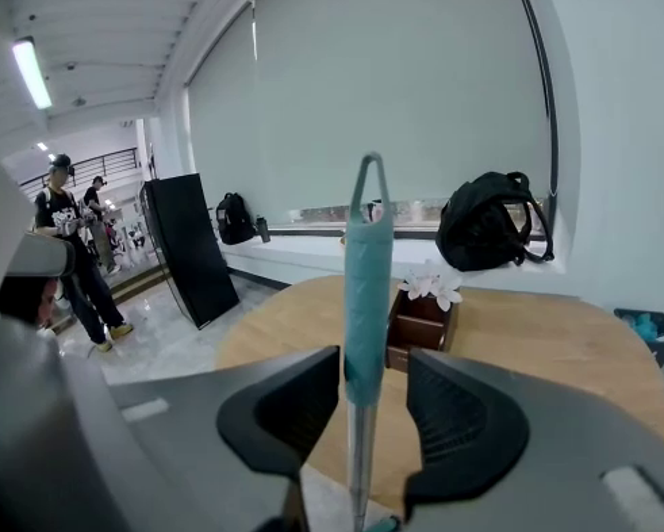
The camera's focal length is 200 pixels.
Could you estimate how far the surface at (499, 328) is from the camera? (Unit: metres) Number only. 0.327
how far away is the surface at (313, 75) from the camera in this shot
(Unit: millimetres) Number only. 944
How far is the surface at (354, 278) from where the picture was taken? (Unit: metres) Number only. 0.091
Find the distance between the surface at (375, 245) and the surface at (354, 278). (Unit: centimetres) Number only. 1.7
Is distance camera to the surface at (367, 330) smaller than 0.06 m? No
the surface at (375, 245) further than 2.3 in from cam Yes
